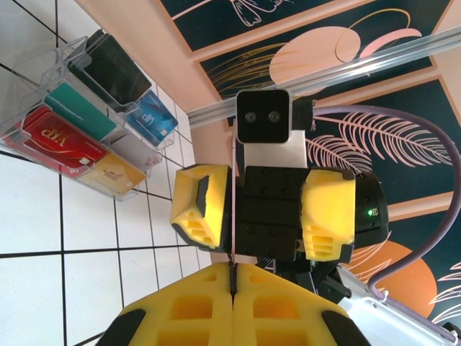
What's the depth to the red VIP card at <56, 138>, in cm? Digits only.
30.5

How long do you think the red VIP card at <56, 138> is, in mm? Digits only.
87

